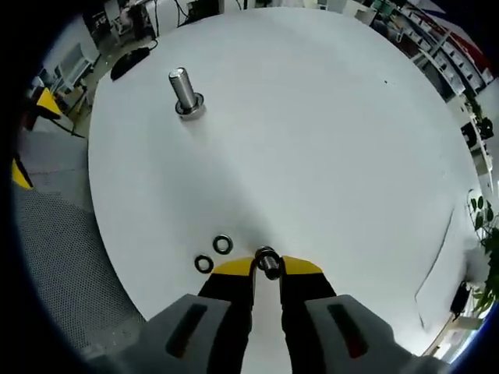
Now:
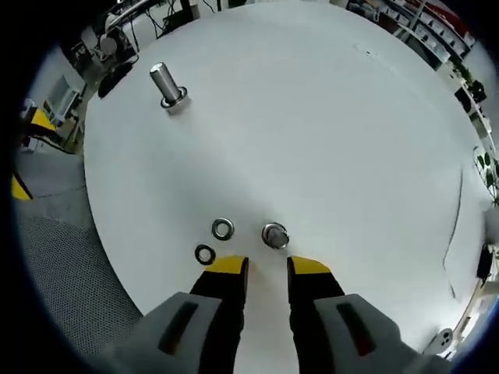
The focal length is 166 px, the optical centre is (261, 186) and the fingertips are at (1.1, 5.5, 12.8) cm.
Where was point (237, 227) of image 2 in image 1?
[236, 244]
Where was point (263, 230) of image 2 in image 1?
[258, 252]
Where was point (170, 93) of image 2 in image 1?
[186, 100]
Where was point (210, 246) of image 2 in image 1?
[209, 257]
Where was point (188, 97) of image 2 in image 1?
[203, 106]
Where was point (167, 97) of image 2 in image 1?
[182, 103]
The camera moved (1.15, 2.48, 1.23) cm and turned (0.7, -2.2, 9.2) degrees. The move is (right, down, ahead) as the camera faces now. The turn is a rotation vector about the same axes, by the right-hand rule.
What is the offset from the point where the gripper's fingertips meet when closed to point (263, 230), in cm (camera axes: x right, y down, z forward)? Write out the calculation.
In image 1: (258, 252)
Lens distortion: too large to triangulate
Depth ≈ 13.4 cm
Right of the camera ≈ 0.2 cm
Down from the camera ≈ 3.7 cm
From the fingertips = (right, down, depth) - fingertips = (0.2, 3.7, 13.4) - (1.1, 5.5, 12.8) = (-0.9, -1.8, 0.6) cm
Between the fingers? no
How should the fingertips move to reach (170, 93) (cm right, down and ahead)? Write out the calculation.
In image 1: (186, 100)
Lens distortion: too large to triangulate
Depth ≈ 14.1 cm
Right of the camera ≈ -10.1 cm
Down from the camera ≈ -10.3 cm
From the fingertips = (right, down, depth) - fingertips = (-10.1, -10.3, 14.1) - (1.1, 5.5, 12.8) = (-11.2, -15.8, 1.3) cm
Between the fingers? no
